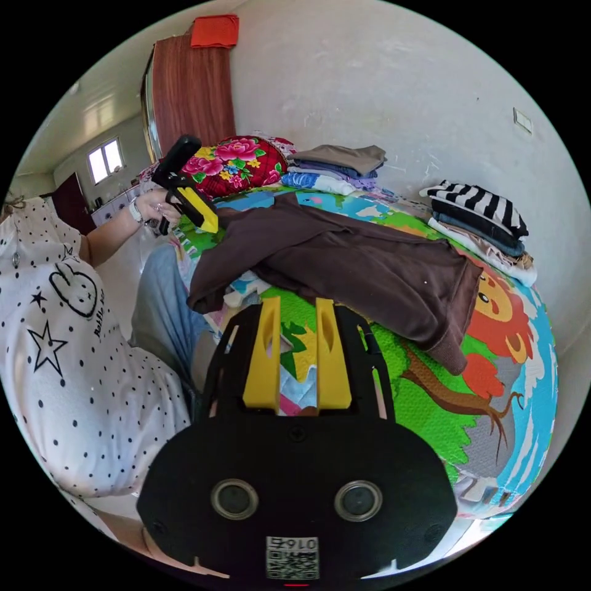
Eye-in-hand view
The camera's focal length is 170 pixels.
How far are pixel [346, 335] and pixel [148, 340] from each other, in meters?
About 0.561 m apart.
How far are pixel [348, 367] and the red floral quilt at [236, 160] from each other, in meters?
About 1.174 m apart.
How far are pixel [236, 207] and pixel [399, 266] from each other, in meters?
About 0.651 m apart.
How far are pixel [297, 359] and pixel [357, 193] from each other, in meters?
About 0.902 m apart.
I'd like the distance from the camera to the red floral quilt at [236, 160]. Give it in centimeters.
Roughly 78.4 cm.
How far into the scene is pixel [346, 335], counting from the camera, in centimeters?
Its depth is about 8.6 cm.
